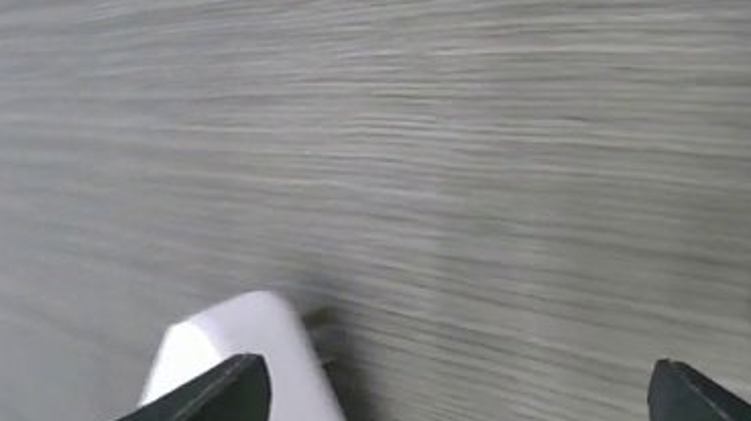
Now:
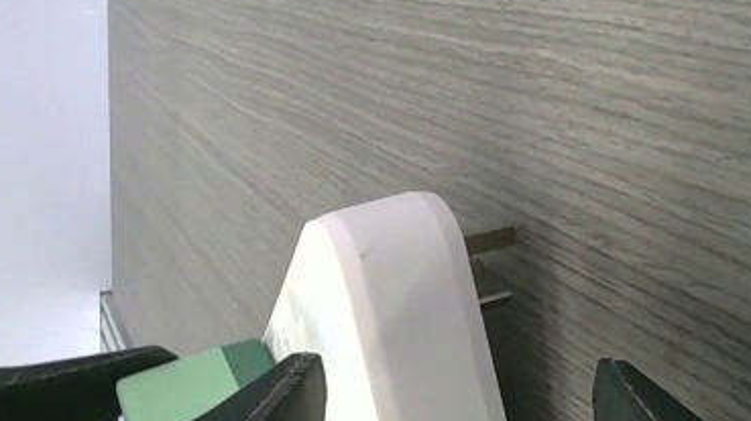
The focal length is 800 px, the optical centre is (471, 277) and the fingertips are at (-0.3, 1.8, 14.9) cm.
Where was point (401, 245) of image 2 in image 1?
[257, 326]
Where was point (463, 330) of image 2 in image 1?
[310, 383]
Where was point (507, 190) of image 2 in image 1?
[317, 283]
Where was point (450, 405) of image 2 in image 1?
out of view
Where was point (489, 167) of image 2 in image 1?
[300, 269]
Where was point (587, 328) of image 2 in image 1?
[396, 369]
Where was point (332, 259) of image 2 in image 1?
[205, 344]
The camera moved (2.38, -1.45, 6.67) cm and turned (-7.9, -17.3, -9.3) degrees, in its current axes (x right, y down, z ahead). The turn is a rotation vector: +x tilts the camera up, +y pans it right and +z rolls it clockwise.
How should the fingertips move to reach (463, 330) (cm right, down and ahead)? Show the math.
In image 1: (310, 383)
Lens distortion: small
Corrected for the turn = (310, 383) rotated by (7.9, 17.3, 9.3) degrees = (548, 264)
Shift in x = 548 − 463 = 85 px
Pixels from centre = 548 − 471 = 77 px
Depth = (focal length × move right − pixels from centre × move ahead) ÷ shift = (800 × 2.38 − 77 × 6.67) ÷ 85 = (1904 − 513.59) ÷ 85 = 1390.41 ÷ 85 = 16.4 cm
Right of the camera = (x − centre x) × depth ÷ focal length = (463 − 471) × 16.4 ÷ 800 = -0.2 cm
Down from the camera = (y − centre y) × depth ÷ focal length = (330 − 277) × 16.4 ÷ 800 = 1.1 cm
From the fingertips = (right, down, depth) − fingertips = (-0.2, 1.1, 16.4) − (-0.3, 1.8, 14.9) = (0.1, -0.7, 1.5) cm
Would closing now pinch that exact spot? maybe
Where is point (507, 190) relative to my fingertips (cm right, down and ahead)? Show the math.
In image 1: (317, 283)
Lens distortion: small
Corrected for the turn = (317, 283) rotated by (7.9, 17.3, 9.3) degrees = (570, 167)
Shift in x = 570 − 507 = 63 px
Pixels from centre = 570 − 471 = 99 px
Depth = (focal length × move right − pixels from centre × move ahead) ÷ shift = (800 × 2.38 − 99 × 6.67) ÷ 63 = (1904 − 660.33) ÷ 63 = 1243.67 ÷ 63 = 19.7 cm
Right of the camera = (x − centre x) × depth ÷ focal length = (507 − 471) × 19.7 ÷ 800 = 0.9 cm
Down from the camera = (y − centre y) × depth ÷ focal length = (190 − 277) × 19.7 ÷ 800 = -2.1 cm
From the fingertips = (right, down, depth) − fingertips = (0.9, -2.1, 19.7) − (-0.3, 1.8, 14.9) = (1.2, -3.9, 4.8) cm
Would closing now pinch that exact spot? no
